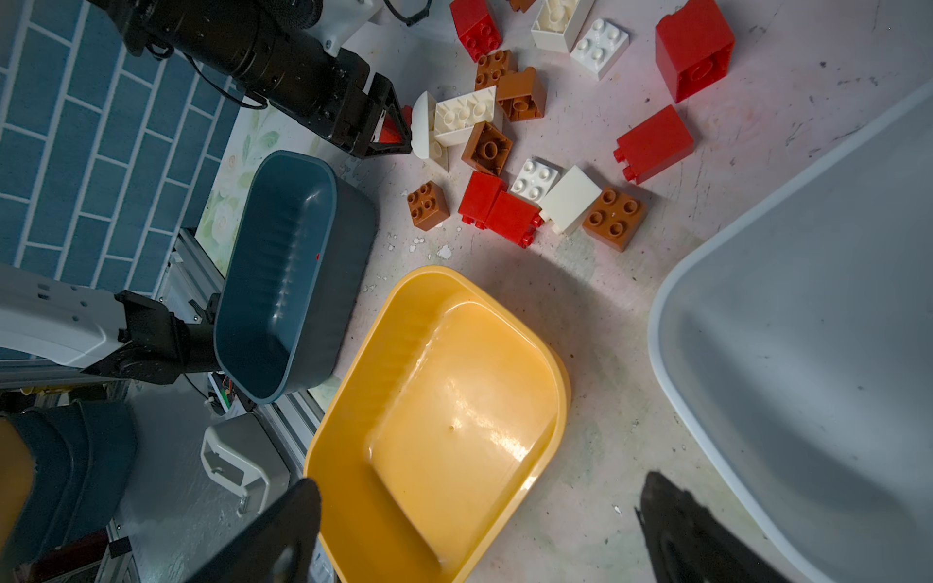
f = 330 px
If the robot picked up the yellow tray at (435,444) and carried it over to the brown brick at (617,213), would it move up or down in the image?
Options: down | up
up
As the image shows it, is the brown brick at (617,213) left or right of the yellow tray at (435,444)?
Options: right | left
right
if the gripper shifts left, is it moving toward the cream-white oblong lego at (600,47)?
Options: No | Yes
No
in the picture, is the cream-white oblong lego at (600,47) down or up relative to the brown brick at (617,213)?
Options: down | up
up
